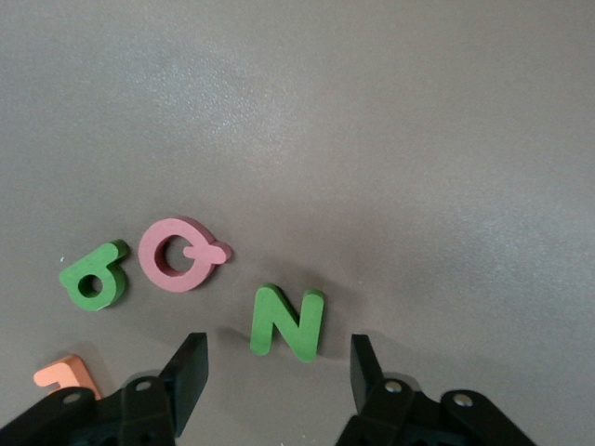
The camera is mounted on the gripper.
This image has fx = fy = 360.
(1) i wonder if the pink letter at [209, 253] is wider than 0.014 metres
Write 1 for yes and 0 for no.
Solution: 1
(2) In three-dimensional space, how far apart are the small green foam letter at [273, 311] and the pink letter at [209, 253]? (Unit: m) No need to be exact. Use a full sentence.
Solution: The 3D distance between the small green foam letter at [273, 311] and the pink letter at [209, 253] comes to 0.04 metres.
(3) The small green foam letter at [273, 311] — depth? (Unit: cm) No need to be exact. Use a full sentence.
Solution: From the lens, the small green foam letter at [273, 311] is about 16 centimetres away.
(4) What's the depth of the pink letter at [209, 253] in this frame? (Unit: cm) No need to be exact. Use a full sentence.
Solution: The distance between the lens and the pink letter at [209, 253] is 16 centimetres.
